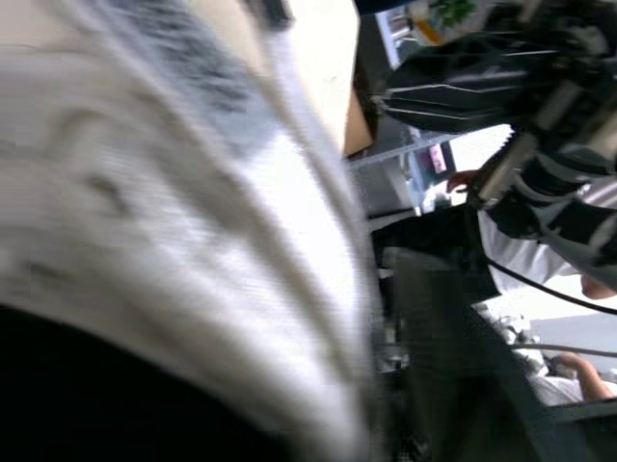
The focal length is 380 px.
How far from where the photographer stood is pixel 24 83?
0.09 metres

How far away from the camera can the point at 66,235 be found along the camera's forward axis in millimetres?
78

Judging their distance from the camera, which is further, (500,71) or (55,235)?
(500,71)

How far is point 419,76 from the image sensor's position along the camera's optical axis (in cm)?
10.9

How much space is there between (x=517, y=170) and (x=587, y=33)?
0.05 meters

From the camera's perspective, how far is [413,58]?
0.11 m

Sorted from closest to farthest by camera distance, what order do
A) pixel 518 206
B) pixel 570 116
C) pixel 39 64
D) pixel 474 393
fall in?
pixel 474 393 < pixel 39 64 < pixel 570 116 < pixel 518 206

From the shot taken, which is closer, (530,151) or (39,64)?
(39,64)

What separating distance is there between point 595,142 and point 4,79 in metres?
0.18

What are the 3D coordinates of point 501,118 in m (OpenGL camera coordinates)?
(0.069, 0.040, -0.135)

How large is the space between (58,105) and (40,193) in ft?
0.07

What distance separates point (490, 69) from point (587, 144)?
5.4 cm

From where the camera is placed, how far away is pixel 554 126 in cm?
13.5

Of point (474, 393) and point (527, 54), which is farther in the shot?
point (527, 54)

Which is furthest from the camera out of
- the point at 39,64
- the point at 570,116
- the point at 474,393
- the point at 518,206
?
the point at 518,206

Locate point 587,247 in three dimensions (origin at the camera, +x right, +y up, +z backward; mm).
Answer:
(220, -14, -299)

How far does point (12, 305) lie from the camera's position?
74 millimetres

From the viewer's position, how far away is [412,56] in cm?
11.4

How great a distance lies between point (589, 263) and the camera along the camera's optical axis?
29.8 centimetres

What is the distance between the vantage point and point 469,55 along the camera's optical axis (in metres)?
0.12

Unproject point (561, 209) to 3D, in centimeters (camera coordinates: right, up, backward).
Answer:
(21.5, 1.9, -32.3)
